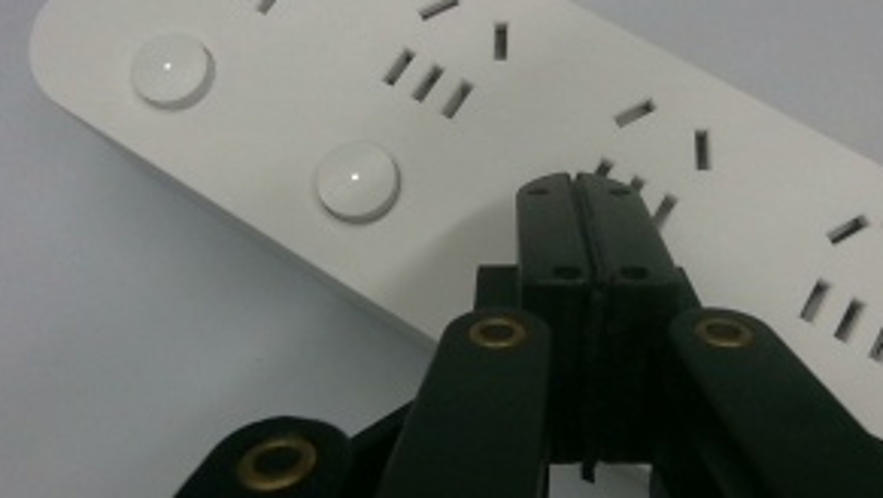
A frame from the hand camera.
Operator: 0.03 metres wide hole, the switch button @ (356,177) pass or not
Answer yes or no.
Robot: Yes.
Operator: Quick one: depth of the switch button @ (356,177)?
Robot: I'd estimate 11.5 centimetres.
